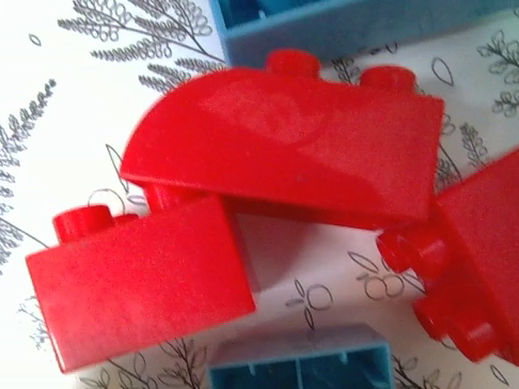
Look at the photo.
If a scanner moves across this frame right to left, which of the curved-top red brick at column 283, row 137 or the plain red block at column 144, row 281 gets scanned earlier?
Options: the plain red block | the curved-top red brick
the curved-top red brick
Swiping on a touchscreen showing this image from the plain red block at column 144, row 281 straight over to the curved-top red brick at column 283, row 137, would the swipe go right or left?
Options: left | right
right
